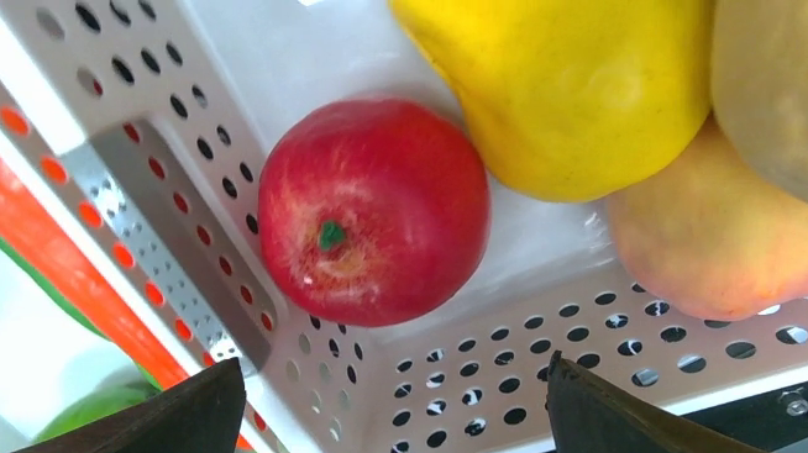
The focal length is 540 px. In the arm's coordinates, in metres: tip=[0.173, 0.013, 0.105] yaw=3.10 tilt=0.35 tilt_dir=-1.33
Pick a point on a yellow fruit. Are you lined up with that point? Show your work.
Yellow fruit: pixel (568, 87)
Spot straight below the gripper: (401, 327)
Error right in the image ≈ 0.040 m
Error up in the image ≈ 0.072 m
Image right, in the arm's axes = (cos(yaw), sin(yaw)) = (cos(3.10), sin(3.10)) = (-0.999, 0.042)
Image up, in the arm's axes = (-sin(yaw), cos(yaw)) = (-0.042, -0.999)
Move = error right · image right + error up · image up = 0.040 · (-0.999, 0.042) + 0.072 · (-0.042, -0.999) = (-0.043, -0.070) m
Target = tip + move = (0.173, 0.013) + (-0.043, -0.070) = (0.130, -0.057) m
Length of the move = √((-0.043)² + (-0.070)²) = 0.082 m
Lined up (within 0.02 m)? 0.082 ≥ 0.02, so no
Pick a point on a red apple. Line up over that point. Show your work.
Red apple: pixel (373, 212)
Spot straight below the gripper: (401, 327)
Error right in the image ≈ -0.008 m
Error up in the image ≈ 0.039 m
Image right, in the arm's axes = (cos(yaw), sin(yaw)) = (cos(3.10), sin(3.10)) = (-0.999, 0.042)
Image up, in the arm's axes = (-sin(yaw), cos(yaw)) = (-0.042, -0.999)
Move = error right · image right + error up · image up = -0.008 · (-0.999, 0.042) + 0.039 · (-0.042, -0.999) = (0.006, -0.039) m
Target = tip + move = (0.173, 0.013) + (0.006, -0.039) = (0.179, -0.026) m
Length of the move = √(0.006² + (-0.039)²) = 0.039 m
Already lined up (within 0.02 m)? 0.039 ≥ 0.02, so no
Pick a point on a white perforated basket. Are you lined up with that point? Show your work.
White perforated basket: pixel (470, 370)
Spot straight below the gripper: (401, 327)
Error right in the image ≈ 0.025 m
Error up in the image ≈ -0.043 m
Image right, in the arm's axes = (cos(yaw), sin(yaw)) = (cos(3.10), sin(3.10)) = (-0.999, 0.042)
Image up, in the arm's axes = (-sin(yaw), cos(yaw)) = (-0.042, -0.999)
Move = error right · image right + error up · image up = 0.025 · (-0.999, 0.042) + (-0.043) · (-0.042, -0.999) = (-0.023, 0.044) m
Target = tip + move = (0.173, 0.013) + (-0.023, 0.044) = (0.150, 0.057) m
Length of the move = √((-0.023)² + 0.044²) = 0.050 m
Lined up (within 0.02 m)? 0.050 ≥ 0.02, so no
